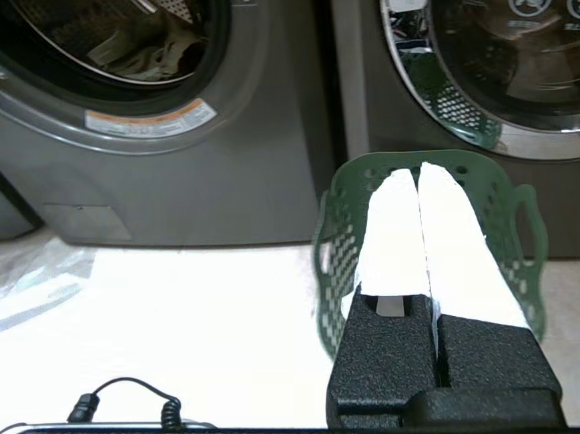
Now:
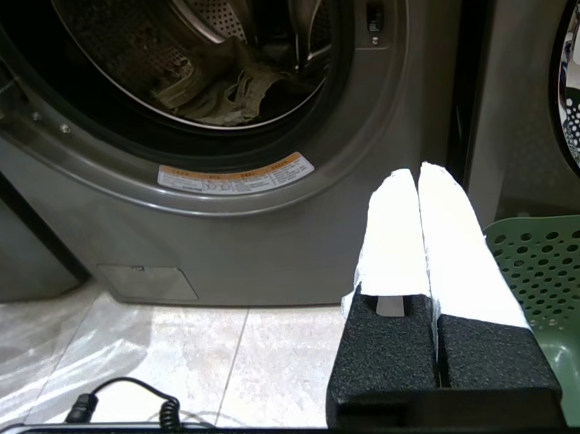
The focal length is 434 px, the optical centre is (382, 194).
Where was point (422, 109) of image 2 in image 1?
[290, 55]
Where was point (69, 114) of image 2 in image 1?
[6, 63]
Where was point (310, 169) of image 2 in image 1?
[212, 113]
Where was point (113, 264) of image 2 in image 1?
[55, 203]
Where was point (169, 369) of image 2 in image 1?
[108, 298]
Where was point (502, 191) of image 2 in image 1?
[369, 128]
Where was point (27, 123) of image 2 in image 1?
out of view
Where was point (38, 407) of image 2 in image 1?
out of view
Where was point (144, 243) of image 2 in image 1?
[80, 182]
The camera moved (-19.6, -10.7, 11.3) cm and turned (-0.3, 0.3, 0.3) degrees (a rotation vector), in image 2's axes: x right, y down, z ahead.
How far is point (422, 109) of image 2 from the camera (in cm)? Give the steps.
Match in image 1: (290, 55)
Lens distortion: small
Without the rotation = (290, 55) rotated by (0.3, -0.3, -0.3) degrees = (287, 53)
Shift in x = 287 - 422 = -135 px
Pixels from centre = 287 - 382 = -95 px
Depth = (focal length * move right - pixels from centre * move ahead) / shift = (434 * (-19.6) - (-95) * 11.3) / (-135) = (-8506.4 - (-1073.5)) / (-135) = -7432.9 / (-135) = 55.1 cm
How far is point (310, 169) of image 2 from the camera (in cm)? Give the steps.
Match in image 1: (212, 113)
Lens distortion: small
Without the rotation = (212, 113) rotated by (0.3, -0.3, -0.3) degrees = (209, 111)
Shift in x = 209 - 310 = -101 px
Pixels from centre = 209 - 382 = -173 px
Depth = (focal length * move right - pixels from centre * move ahead) / shift = (434 * (-19.6) - (-173) * 11.3) / (-101) = (-8506.4 - (-1954.9)) / (-101) = -6551.5 / (-101) = 64.9 cm
